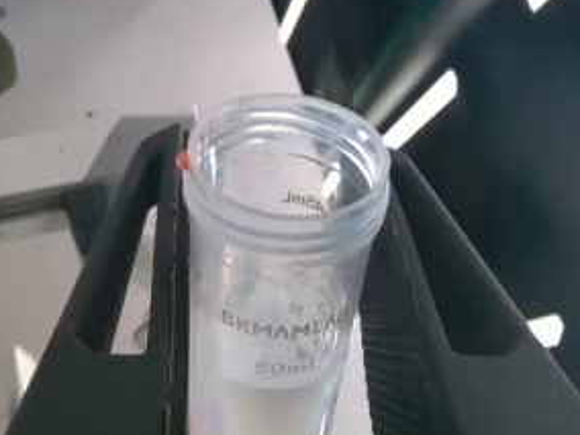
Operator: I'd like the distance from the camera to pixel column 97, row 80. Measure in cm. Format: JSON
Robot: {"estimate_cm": 333}
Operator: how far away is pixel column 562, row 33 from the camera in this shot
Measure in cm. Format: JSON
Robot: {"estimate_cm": 346}
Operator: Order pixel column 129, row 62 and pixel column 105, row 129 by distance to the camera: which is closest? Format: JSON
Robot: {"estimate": "pixel column 105, row 129"}
